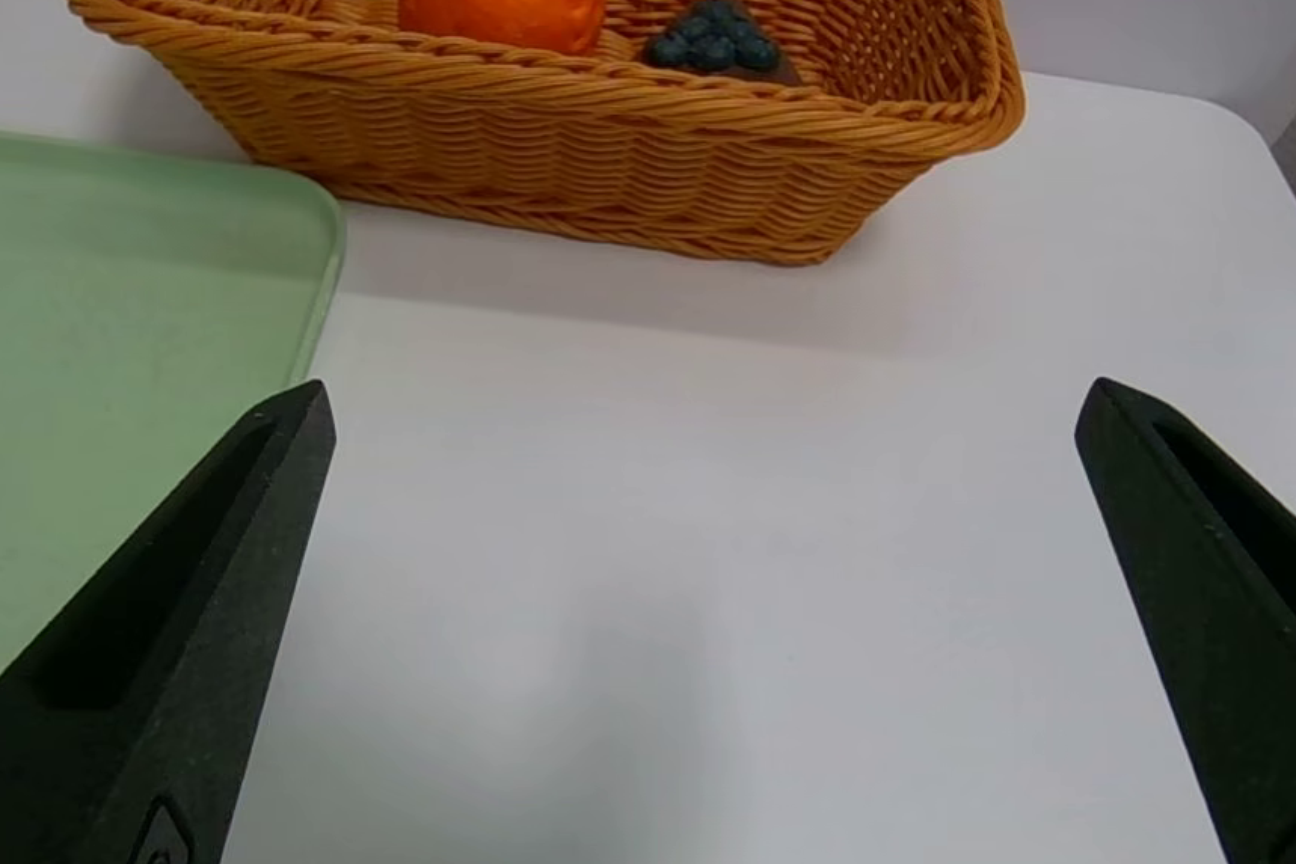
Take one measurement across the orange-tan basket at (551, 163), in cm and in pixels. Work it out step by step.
Real size ≈ 26.8 cm
Edge pixels: (183, 85), (1022, 85)
Apparent size = 1022 - 183 = 839 px
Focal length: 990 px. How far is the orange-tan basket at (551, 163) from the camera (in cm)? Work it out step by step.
Depth = focal length * real size / apparent size = 990 * 26.8 / 839 = 31.6 cm
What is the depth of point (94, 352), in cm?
31.1
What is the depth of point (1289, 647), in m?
0.083
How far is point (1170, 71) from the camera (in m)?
0.485
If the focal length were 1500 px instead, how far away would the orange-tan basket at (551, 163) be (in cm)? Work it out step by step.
Depth = focal length * real size / apparent size = 1500 * 26.8 / 839 = 47.9 cm
